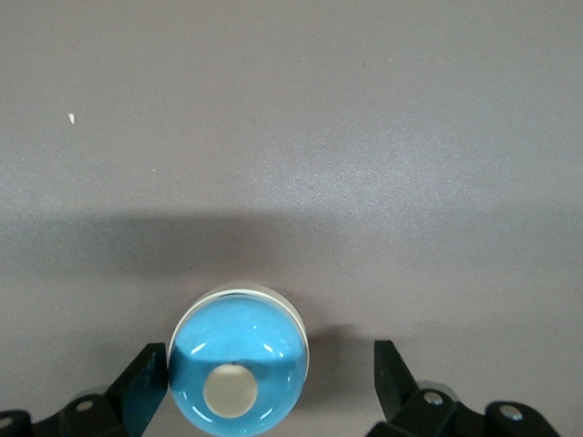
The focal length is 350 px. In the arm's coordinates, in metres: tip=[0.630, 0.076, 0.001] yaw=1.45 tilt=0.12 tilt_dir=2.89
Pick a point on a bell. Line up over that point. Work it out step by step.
Bell: pixel (239, 368)
Going straight down, the gripper lands at: (270, 348)
Error right in the image ≈ -0.011 m
Error up in the image ≈ 0.005 m (measured in the arm's xy plane; from this camera angle, the point appears below the landing spot)
Image right, in the arm's axes = (cos(yaw), sin(yaw)) = (cos(1.45), sin(1.45)) = (0.121, 0.993)
Image up, in the arm's axes = (-sin(yaw), cos(yaw)) = (-0.993, 0.121)
Move = error right · image right + error up · image up = -0.011 · (0.121, 0.993) + 0.005 · (-0.993, 0.121) = (-0.006, -0.010) m
New position = tip + move = (0.630, 0.076) + (-0.006, -0.010) = (0.624, 0.066) m
Length of the move = √((-0.006)² + (-0.010)²) = 0.012 m
Already lined up (within 0.02 m)? 0.012 < 0.02, so yes
